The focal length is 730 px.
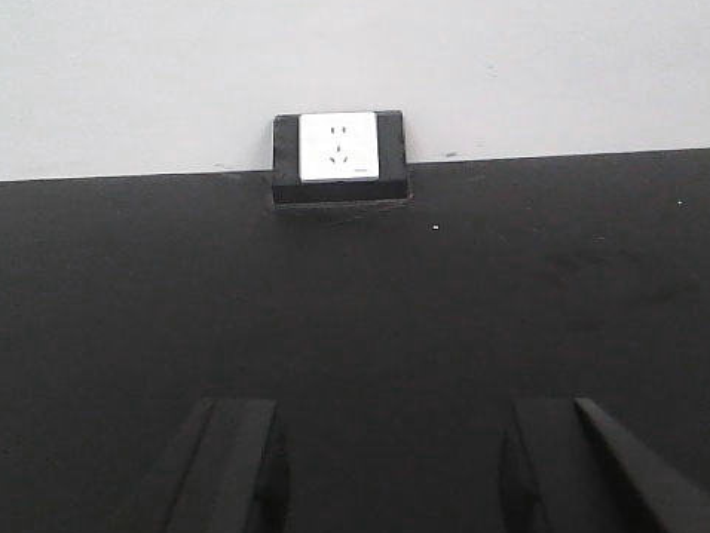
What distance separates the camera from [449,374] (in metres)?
0.56

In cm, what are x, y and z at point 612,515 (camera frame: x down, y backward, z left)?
(3.0, -8.9, -3.1)

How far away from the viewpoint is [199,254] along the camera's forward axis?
2.365ft

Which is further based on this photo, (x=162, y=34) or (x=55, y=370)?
(x=162, y=34)

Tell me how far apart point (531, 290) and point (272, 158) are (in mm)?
327

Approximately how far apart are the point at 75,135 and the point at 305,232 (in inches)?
11.98

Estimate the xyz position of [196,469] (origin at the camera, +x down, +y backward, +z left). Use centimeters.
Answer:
(2.7, -10.0, 2.1)

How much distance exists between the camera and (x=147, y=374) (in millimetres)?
578

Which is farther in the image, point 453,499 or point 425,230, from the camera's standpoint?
point 425,230

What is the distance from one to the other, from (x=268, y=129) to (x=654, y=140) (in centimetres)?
44.8

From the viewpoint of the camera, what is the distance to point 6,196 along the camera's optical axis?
2.767 ft

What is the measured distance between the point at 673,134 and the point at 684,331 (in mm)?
351

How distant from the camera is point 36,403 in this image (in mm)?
560

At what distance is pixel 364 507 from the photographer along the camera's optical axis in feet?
1.51

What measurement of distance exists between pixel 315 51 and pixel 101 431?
0.45 metres

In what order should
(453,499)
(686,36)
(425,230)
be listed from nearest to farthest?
(453,499) < (425,230) < (686,36)

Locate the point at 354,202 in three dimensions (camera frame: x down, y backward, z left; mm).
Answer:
(-69, -788, 1)

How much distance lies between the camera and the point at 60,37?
784 mm

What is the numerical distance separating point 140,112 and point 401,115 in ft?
0.95

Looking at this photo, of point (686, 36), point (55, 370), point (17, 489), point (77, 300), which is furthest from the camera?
point (686, 36)

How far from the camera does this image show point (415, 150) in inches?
33.60

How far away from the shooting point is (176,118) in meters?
0.83
